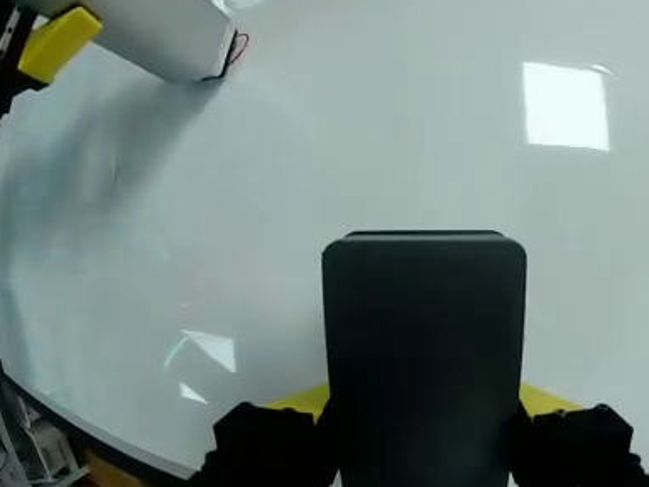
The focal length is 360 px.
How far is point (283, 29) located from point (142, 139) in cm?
12.9

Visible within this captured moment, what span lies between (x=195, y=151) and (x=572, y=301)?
0.244 meters

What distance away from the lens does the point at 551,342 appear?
0.506 feet

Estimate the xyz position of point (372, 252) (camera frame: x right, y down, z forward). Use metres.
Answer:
(0.011, 0.002, 0.080)

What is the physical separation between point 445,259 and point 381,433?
0.046m

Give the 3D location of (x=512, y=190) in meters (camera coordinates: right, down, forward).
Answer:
(0.094, -0.028, 0.161)

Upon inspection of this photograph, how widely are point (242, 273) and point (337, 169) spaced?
0.081 m

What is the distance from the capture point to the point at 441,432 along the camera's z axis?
2.95 inches

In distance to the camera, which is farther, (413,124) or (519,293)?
(413,124)

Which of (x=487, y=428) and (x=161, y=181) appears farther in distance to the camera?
(x=161, y=181)

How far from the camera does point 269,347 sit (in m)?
0.204

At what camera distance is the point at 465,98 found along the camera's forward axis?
16.8 centimetres

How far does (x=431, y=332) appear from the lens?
0.245 feet

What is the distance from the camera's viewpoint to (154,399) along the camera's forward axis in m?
0.240

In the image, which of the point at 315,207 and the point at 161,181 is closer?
the point at 315,207

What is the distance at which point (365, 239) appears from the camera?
81mm

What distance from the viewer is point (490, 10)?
6.39 inches

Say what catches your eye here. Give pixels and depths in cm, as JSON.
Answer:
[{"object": "dark eraser", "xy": [425, 350], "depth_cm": 7.5}]
